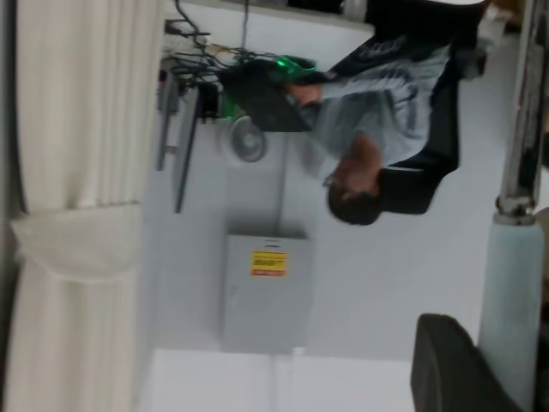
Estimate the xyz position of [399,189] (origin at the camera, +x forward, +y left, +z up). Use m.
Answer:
(2.246, -0.552, 0.092)

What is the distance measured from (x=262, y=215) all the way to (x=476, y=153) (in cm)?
135.2

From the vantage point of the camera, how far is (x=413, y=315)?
3.322 metres

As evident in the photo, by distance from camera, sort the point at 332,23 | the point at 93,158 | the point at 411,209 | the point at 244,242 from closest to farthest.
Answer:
the point at 93,158
the point at 332,23
the point at 411,209
the point at 244,242

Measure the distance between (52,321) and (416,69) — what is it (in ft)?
4.802

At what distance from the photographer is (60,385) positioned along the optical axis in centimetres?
72.8

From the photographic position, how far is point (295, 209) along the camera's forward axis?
319.5cm

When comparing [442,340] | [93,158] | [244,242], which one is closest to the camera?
[442,340]

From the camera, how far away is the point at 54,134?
688 mm

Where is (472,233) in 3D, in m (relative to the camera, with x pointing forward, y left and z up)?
(3.267, -1.252, -0.139)

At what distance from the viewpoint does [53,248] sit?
2.365ft

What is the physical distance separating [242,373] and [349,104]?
78.54 inches

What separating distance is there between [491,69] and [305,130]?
6.255ft

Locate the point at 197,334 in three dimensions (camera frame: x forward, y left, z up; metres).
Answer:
(3.248, 0.453, -0.768)

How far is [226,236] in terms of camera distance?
3.183m

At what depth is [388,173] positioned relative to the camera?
2.233m

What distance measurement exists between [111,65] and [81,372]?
42.7 centimetres

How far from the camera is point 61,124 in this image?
2.254 feet

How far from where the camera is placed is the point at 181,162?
164.3cm

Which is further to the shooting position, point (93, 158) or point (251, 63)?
point (251, 63)

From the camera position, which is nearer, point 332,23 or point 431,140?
point 332,23

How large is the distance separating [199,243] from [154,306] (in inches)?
18.47

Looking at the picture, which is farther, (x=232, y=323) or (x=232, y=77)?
(x=232, y=323)
